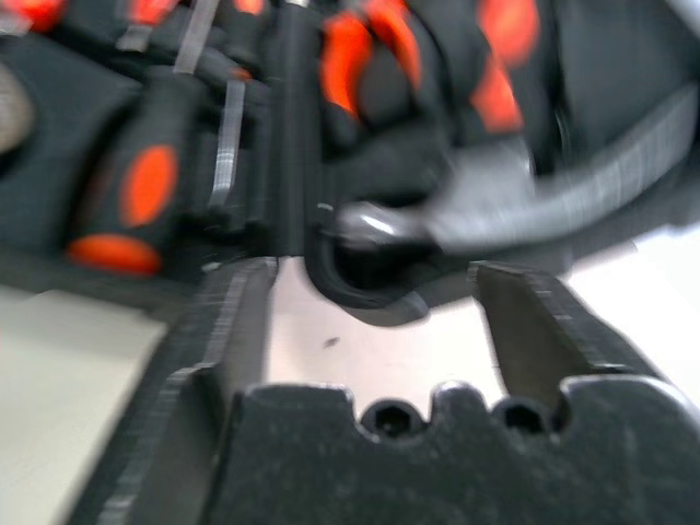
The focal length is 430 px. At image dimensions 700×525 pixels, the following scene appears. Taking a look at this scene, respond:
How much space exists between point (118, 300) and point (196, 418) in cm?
8.9

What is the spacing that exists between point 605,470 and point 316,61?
0.713 ft

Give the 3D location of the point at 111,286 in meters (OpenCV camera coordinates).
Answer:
(-0.073, 0.008, 0.134)

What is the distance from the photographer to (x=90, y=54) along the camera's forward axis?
17.8cm

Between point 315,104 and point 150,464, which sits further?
point 315,104

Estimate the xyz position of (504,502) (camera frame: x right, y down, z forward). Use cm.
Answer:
(1.7, 2.5, 4.5)

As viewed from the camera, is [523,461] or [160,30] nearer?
[523,461]

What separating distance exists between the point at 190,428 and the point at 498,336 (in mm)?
63

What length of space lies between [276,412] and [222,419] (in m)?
0.016

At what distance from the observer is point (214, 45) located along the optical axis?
0.199m

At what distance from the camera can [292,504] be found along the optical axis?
0.149 feet

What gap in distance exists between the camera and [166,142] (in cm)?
15.9

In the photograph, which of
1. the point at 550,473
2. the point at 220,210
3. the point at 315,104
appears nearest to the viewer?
the point at 550,473

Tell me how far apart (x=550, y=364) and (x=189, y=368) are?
5.6 centimetres

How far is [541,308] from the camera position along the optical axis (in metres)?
0.074

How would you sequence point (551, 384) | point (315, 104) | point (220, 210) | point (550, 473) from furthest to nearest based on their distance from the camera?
point (315, 104), point (220, 210), point (551, 384), point (550, 473)

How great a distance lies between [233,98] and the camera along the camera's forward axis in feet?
0.626

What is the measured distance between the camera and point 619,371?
6.2 cm

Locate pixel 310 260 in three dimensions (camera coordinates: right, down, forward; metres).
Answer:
(-0.013, 0.000, 0.161)

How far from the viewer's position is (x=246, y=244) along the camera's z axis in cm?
16.8

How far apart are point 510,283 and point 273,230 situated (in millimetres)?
100

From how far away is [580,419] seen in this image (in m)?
0.054

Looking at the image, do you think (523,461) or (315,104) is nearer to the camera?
(523,461)
